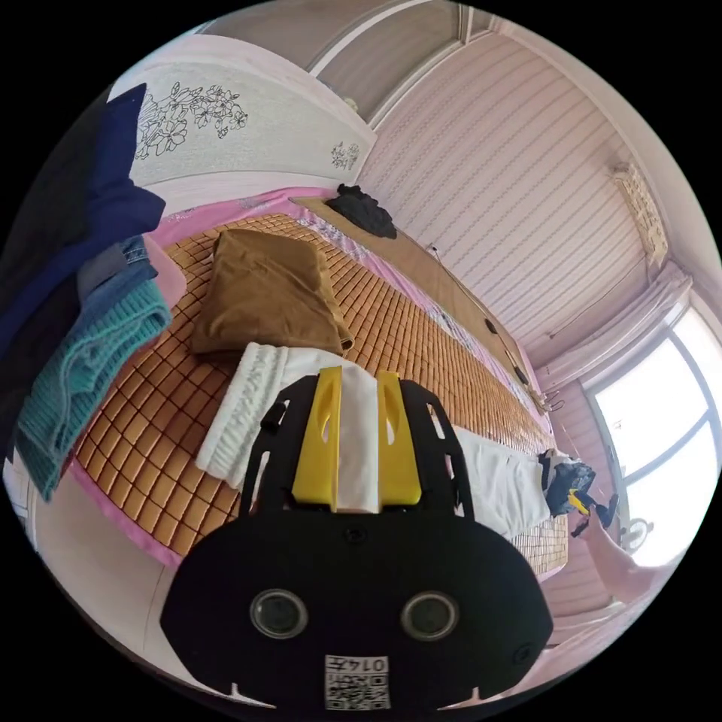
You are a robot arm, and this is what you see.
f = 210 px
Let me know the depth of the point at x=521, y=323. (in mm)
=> About 1651 mm.
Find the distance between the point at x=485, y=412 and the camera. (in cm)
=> It's about 62 cm away.
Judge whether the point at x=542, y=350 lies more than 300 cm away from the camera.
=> No
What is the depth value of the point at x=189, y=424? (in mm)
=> It's 200 mm away.
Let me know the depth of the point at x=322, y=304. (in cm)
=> Estimated at 37 cm.
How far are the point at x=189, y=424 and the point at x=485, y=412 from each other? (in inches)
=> About 29 in, straight-line.
